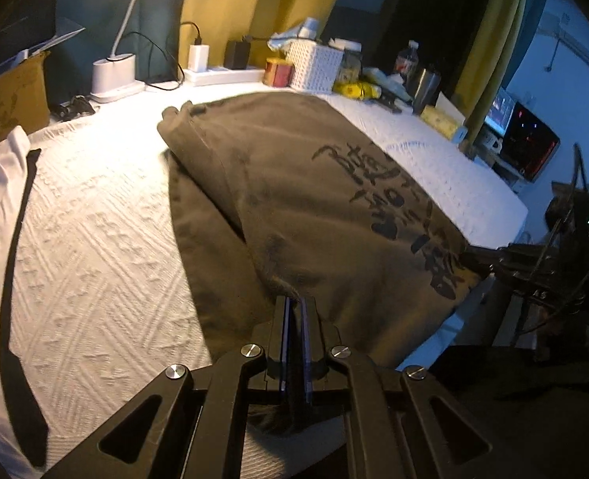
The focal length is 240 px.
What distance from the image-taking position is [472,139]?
2.383ft

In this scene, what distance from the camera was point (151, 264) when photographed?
13.5 centimetres

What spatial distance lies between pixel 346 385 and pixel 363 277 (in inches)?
3.69

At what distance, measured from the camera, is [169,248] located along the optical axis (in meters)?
0.146

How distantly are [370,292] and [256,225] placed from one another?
8.4cm

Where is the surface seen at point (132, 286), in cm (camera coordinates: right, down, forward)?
(-9.9, 2.9, 12.3)

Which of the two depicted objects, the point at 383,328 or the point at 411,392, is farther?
the point at 383,328

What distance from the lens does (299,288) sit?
0.438ft

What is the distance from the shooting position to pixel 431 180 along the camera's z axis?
12.70 inches

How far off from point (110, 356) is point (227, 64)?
20.94 inches

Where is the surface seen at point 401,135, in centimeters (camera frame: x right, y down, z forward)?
(21.4, -20.9, 41.9)

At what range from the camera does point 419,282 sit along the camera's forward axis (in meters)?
0.164

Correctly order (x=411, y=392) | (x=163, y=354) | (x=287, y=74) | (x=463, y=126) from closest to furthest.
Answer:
(x=411, y=392) < (x=163, y=354) < (x=287, y=74) < (x=463, y=126)

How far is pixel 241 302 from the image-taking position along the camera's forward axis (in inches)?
5.03

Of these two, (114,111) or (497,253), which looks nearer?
(497,253)

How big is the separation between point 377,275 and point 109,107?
1.423 feet

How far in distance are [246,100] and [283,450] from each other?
14.00 inches

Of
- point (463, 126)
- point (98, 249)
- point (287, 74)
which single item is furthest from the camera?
point (463, 126)

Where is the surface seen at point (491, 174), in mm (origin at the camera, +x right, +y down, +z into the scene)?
(553, -185, 499)

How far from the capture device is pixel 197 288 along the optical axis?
131 mm

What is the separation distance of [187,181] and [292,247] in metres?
0.106

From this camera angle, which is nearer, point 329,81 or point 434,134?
point 329,81

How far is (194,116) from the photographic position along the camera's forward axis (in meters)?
0.236
